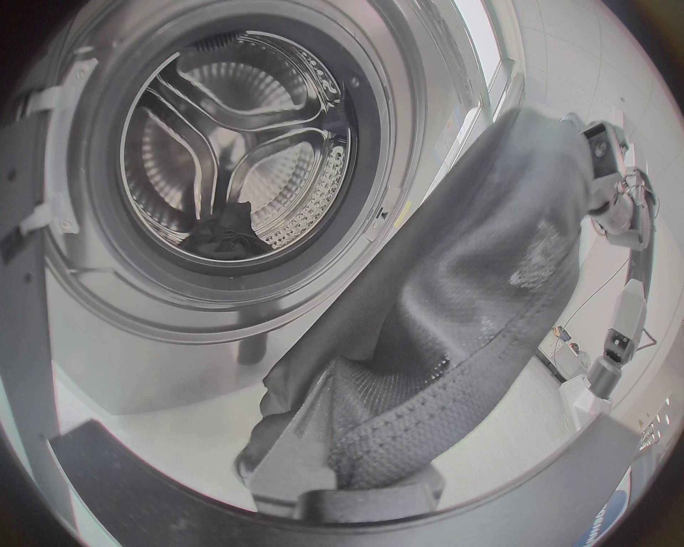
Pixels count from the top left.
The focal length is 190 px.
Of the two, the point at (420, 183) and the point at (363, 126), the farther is the point at (420, 183).
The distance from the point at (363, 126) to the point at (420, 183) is 0.155 metres.
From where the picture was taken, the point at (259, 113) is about 0.294 metres away.
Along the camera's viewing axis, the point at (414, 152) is 0.242 metres out.
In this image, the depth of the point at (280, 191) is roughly 0.471 metres.
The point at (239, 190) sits 0.376 metres from the camera.
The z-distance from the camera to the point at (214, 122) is 0.250 metres.
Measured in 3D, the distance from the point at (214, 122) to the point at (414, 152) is 0.372 metres.
